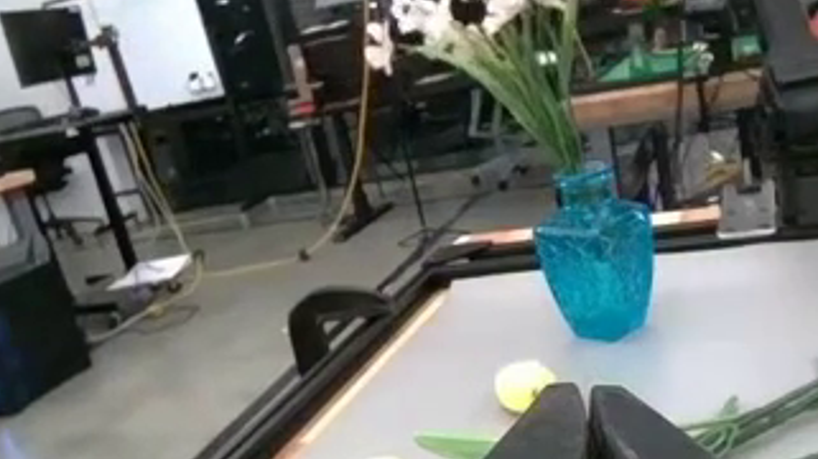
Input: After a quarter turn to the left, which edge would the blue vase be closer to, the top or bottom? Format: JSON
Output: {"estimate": "top"}
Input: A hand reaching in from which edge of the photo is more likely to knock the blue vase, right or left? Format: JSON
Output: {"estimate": "right"}
